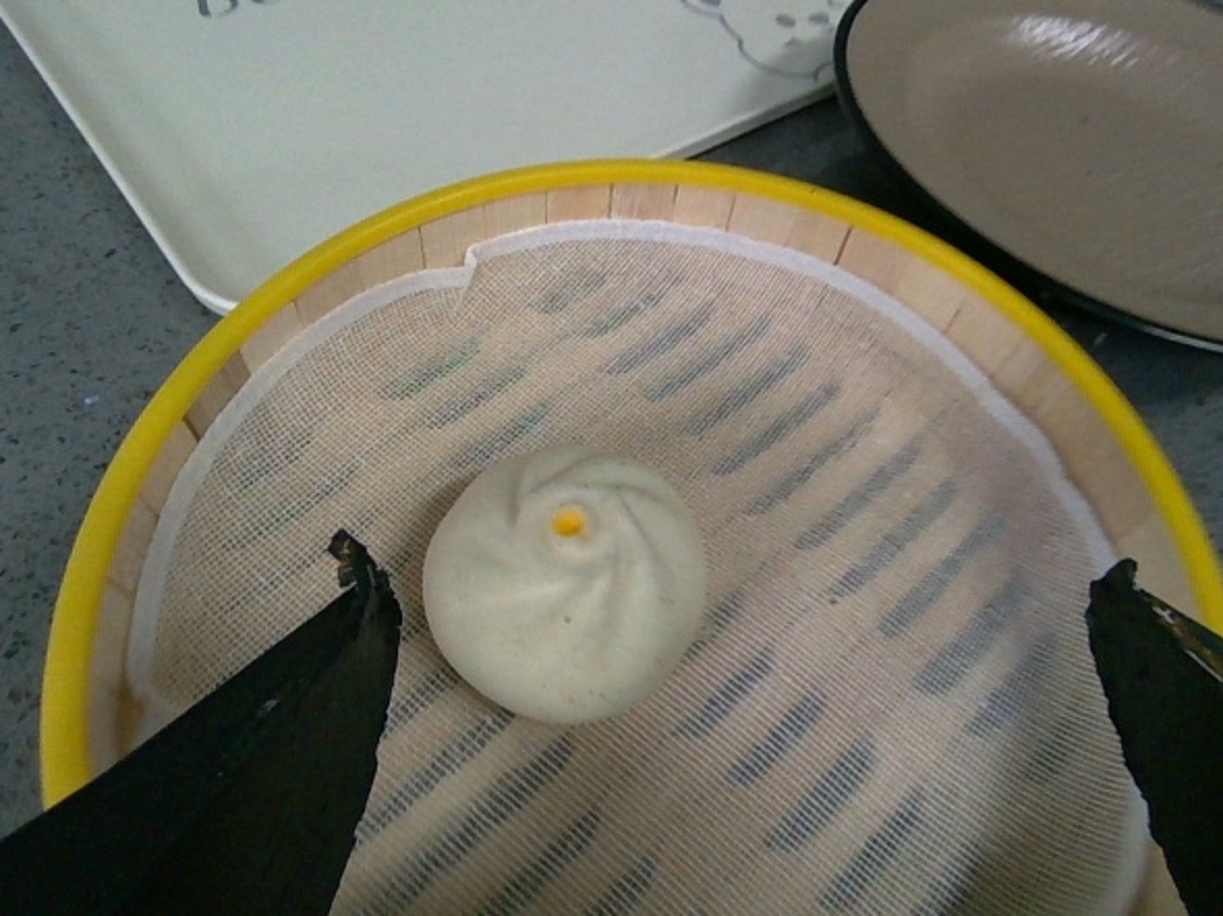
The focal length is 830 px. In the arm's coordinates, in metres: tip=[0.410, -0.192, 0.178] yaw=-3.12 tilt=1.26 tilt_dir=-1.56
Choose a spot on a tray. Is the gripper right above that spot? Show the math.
Tray: pixel (417, 77)
Going straight down, the gripper lands at: (685, 811)
Offset right in the picture ≈ -0.105 m
Offset up in the picture ≈ 0.277 m
Picture right, in the arm's axes = (cos(yaw), sin(yaw)) = (cos(-3.12), sin(-3.12)) = (-1.000, -0.022)
Picture up, in the arm's axes = (-sin(yaw), cos(yaw)) = (0.022, -1.000)
Move = offset right * picture right + offset up * picture up = -0.105 * (-1.000, -0.022) + 0.277 * (0.022, -1.000) = (0.111, -0.275) m
Target = tip + move = (0.410, -0.192) + (0.111, -0.275) = (0.521, -0.467) m
Distance to move = sqrt(0.111^2 + (-0.275)^2) = 0.297 m
Lined up (within 0.02 m)? 0.297 >= 0.02, so no
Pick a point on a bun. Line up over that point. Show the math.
Bun: pixel (564, 585)
Going straight down, the gripper lands at: (685, 811)
Offset right in the picture ≈ -0.024 m
Offset up in the picture ≈ 0.028 m
Picture right, in the arm's axes = (cos(yaw), sin(yaw)) = (cos(-3.12), sin(-3.12)) = (-1.000, -0.022)
Picture up, in the arm's axes = (-sin(yaw), cos(yaw)) = (0.022, -1.000)
Move = offset right * picture right + offset up * picture up = -0.024 * (-1.000, -0.022) + 0.028 * (0.022, -1.000) = (0.025, -0.027) m
Target = tip + move = (0.410, -0.192) + (0.025, -0.027) = (0.435, -0.219) m
Distance to move = sqrt(0.025^2 + (-0.027)^2) = 0.037 m
Lined up to begin with (within 0.02 m)? 0.037 >= 0.02, so no
